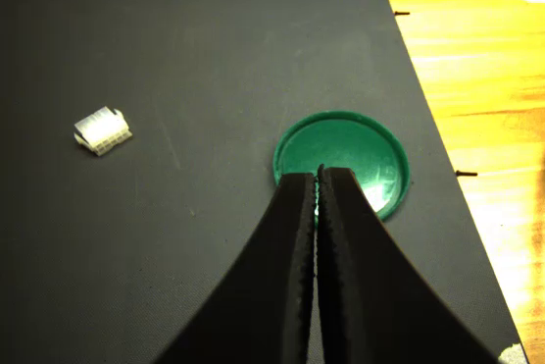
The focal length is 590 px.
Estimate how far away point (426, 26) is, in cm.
42.7
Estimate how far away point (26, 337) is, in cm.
26.6
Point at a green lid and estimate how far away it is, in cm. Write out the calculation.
Location: (342, 153)
Endpoints: (283, 136), (408, 179)
Span in the image = sqrt((408 - 283)^2 + (179 - 136)^2) = 132 px
Actual span: about 7.4 cm
Depth = focal length * actual span / span in the image = 590 * 7.4 / 132 = 33.1 cm
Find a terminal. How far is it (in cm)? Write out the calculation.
Location: (102, 130)
Endpoints: (91, 113), (111, 148)
Span in the image = sqrt((111 - 91)^2 + (148 - 113)^2) = 40 px
Actual span: about 2.4 cm
Depth = focal length * actual span / span in the image = 590 * 2.4 / 40 = 35.4 cm
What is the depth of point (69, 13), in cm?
41.9
